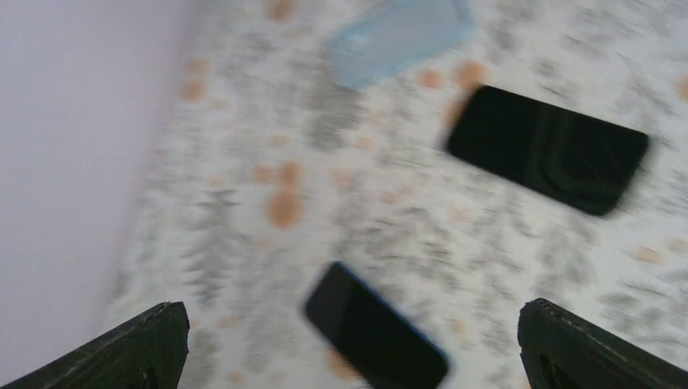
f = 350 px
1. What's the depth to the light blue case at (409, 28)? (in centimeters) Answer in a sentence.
Relative to the camera, the light blue case at (409, 28) sits at a depth of 38.0 cm.
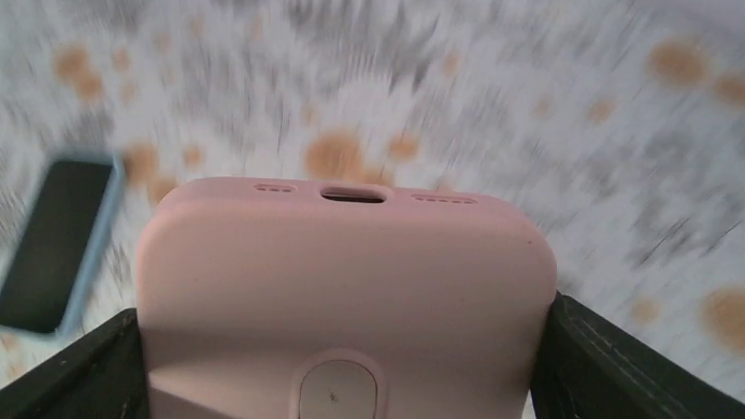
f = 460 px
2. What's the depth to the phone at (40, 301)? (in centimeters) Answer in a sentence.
Relative to the camera, the phone at (40, 301) sits at a depth of 35.7 cm.
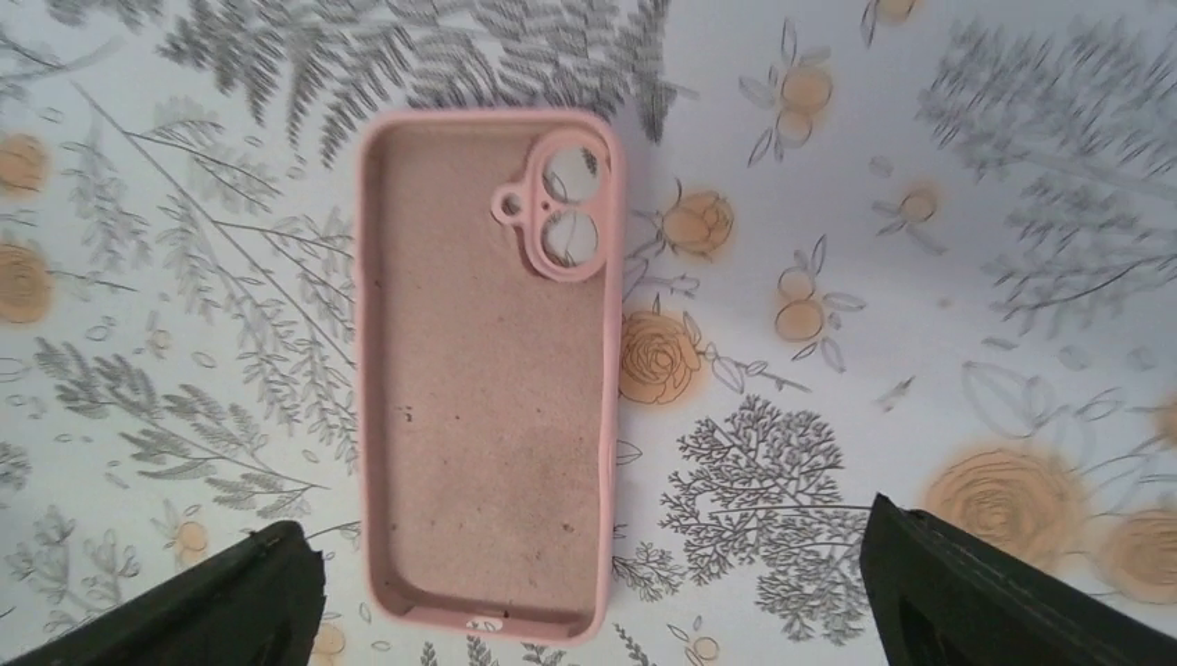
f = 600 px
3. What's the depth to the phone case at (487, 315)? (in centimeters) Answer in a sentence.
Relative to the camera, the phone case at (487, 315) sits at a depth of 17.7 cm.
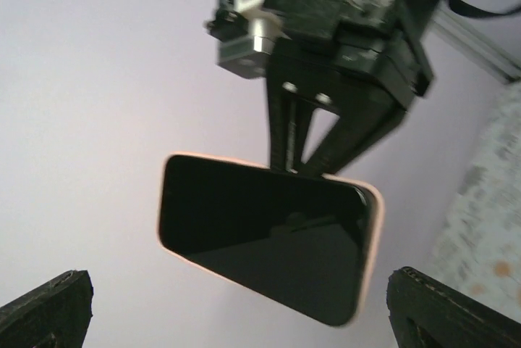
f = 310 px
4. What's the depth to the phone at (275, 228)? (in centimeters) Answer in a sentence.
Relative to the camera, the phone at (275, 228) sits at a depth of 17.6 cm.
